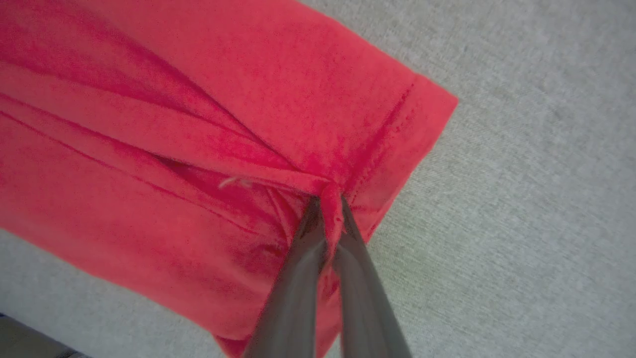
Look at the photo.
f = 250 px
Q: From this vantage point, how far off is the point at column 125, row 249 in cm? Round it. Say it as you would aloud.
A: Ten centimetres.
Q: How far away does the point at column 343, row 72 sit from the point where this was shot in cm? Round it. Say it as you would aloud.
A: Nine centimetres.
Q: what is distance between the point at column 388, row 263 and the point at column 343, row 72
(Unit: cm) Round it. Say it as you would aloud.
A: Eight centimetres.
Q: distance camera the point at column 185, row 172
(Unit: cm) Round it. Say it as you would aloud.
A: Ten centimetres.
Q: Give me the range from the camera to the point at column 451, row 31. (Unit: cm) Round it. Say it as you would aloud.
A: Nine centimetres.
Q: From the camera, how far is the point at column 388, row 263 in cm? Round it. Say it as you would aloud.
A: Eleven centimetres.
